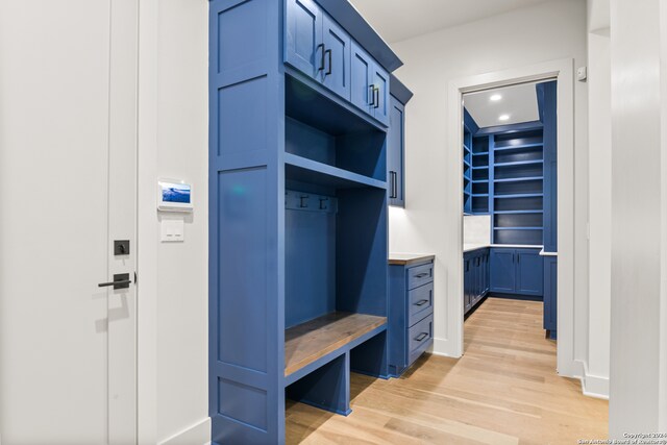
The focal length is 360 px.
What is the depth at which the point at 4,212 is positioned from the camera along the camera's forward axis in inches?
49.0

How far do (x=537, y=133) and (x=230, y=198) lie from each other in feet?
21.2

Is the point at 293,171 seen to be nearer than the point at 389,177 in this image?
Yes

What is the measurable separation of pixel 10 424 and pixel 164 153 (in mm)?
1172

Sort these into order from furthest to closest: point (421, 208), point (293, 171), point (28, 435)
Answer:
point (421, 208) > point (293, 171) > point (28, 435)

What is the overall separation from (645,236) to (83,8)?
6.69ft

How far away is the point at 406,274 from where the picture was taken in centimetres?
279

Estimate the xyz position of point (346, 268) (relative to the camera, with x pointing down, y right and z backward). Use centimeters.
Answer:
(37, 11, -293)

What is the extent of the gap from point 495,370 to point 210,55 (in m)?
3.06

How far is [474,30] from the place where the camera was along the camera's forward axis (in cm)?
325

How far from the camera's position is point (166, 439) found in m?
1.70

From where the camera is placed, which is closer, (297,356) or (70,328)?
(70,328)

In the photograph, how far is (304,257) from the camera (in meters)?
2.63

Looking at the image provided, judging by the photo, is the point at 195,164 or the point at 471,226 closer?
the point at 195,164

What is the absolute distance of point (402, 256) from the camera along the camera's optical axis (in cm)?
303

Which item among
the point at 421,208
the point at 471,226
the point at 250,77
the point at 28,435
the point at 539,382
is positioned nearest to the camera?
the point at 28,435

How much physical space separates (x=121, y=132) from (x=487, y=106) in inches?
212

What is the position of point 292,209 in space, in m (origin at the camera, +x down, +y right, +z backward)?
(-0.09, -0.29, -2.49)

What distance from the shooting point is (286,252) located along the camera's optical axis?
2.43 m

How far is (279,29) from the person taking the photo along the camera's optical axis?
1.72 metres

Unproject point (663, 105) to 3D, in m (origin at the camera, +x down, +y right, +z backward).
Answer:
(-0.23, 0.64, -0.70)

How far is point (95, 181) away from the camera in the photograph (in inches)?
58.4

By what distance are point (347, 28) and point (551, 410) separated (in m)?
2.73
